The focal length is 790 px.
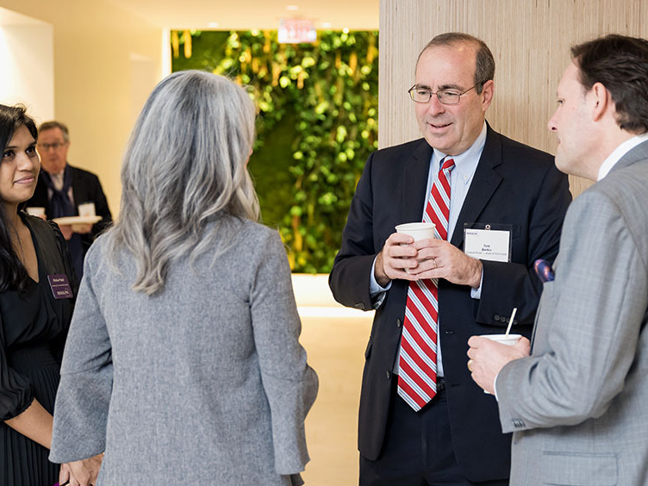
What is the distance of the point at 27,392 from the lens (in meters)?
2.07

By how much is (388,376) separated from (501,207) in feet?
1.77

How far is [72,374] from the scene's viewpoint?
1.62 meters

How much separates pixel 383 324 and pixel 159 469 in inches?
32.5

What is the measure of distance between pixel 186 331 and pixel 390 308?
31.2 inches

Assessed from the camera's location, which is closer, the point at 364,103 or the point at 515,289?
the point at 515,289

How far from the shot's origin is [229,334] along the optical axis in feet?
4.82

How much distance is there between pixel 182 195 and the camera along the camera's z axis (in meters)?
1.48

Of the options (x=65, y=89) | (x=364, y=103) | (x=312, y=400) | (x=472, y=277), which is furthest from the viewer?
(x=364, y=103)

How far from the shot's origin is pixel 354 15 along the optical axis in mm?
8674

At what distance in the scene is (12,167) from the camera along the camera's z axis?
7.32ft

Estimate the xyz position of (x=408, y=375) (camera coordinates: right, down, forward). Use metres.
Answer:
(0.22, 0.34, 2.05)

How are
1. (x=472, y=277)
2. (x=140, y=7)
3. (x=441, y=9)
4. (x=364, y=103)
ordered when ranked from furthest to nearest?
(x=364, y=103)
(x=140, y=7)
(x=441, y=9)
(x=472, y=277)

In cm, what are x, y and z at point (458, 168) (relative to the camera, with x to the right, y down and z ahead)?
(37, -21, 217)

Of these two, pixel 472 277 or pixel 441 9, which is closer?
pixel 472 277

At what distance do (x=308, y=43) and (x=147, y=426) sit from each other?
9.52 meters

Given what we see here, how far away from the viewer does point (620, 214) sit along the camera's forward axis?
1.31 m

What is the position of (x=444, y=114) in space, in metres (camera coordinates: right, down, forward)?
(0.32, -0.34, 2.11)

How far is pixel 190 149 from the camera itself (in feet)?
4.85

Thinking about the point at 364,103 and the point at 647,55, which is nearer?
the point at 647,55

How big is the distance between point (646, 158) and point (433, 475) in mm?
1022

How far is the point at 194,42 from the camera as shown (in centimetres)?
1090

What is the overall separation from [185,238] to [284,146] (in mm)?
9250
